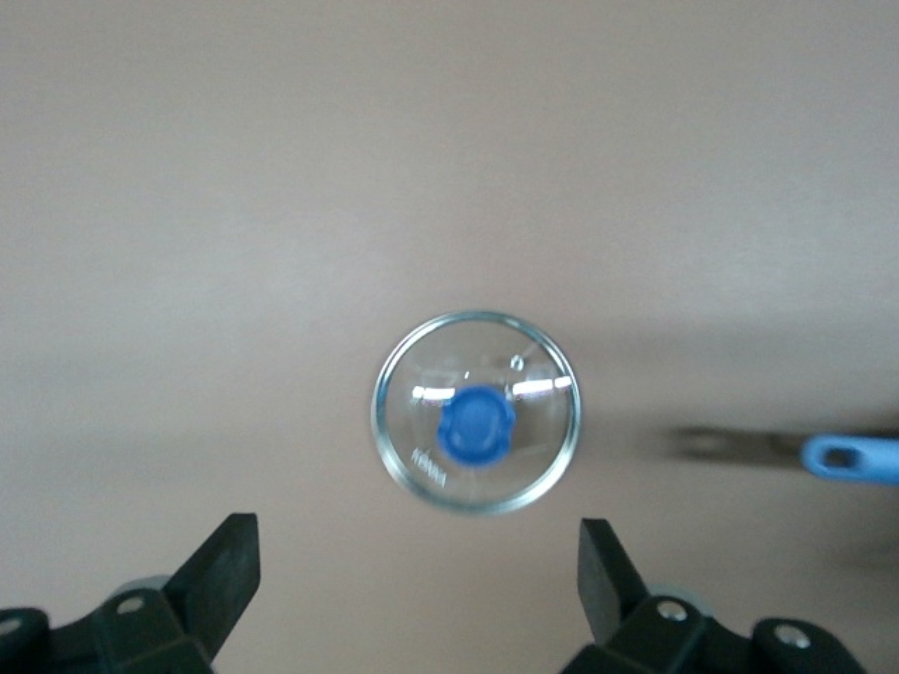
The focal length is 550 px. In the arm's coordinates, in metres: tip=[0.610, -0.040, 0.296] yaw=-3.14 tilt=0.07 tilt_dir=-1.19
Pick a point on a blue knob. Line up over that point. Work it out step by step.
Blue knob: pixel (479, 414)
Going straight down, the gripper lands at: (449, 420)
Gap right in the image ≈ 0.023 m
Gap up in the image ≈ 0.004 m
Image right, in the arm's axes = (cos(yaw), sin(yaw)) = (cos(-3.14), sin(-3.14)) = (-1.000, -0.002)
Image up, in the arm's axes = (-sin(yaw), cos(yaw)) = (0.002, -1.000)
Move = gap right · image right + gap up · image up = 0.023 · (-1.000, -0.002) + 0.004 · (0.002, -1.000) = (-0.023, -0.004) m
Target = tip + move = (0.610, -0.040) + (-0.023, -0.004) = (0.587, -0.044) m
Length of the move = √((-0.023)² + (-0.004)²) = 0.023 m
Already lined up (within 0.02 m)? 0.023 ≥ 0.02, so no
